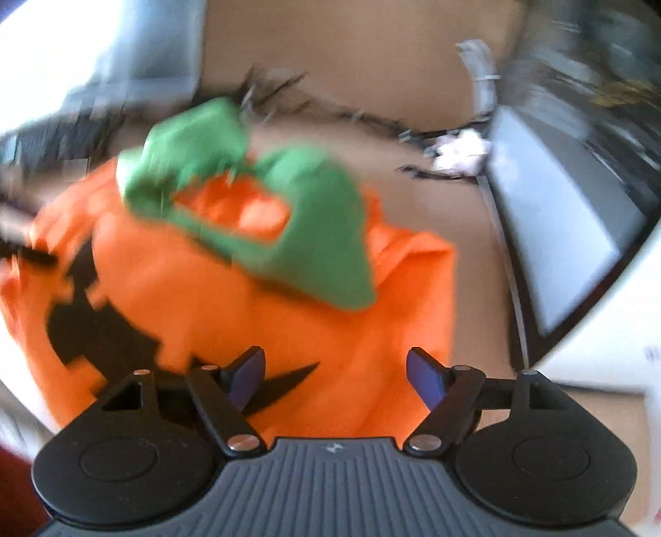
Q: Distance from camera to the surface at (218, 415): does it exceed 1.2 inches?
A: yes
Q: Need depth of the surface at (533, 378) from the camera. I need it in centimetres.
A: 7.4 centimetres
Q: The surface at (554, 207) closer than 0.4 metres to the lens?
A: yes
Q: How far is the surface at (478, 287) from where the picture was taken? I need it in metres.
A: 0.244 metres
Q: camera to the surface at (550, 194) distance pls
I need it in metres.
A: 0.212 metres
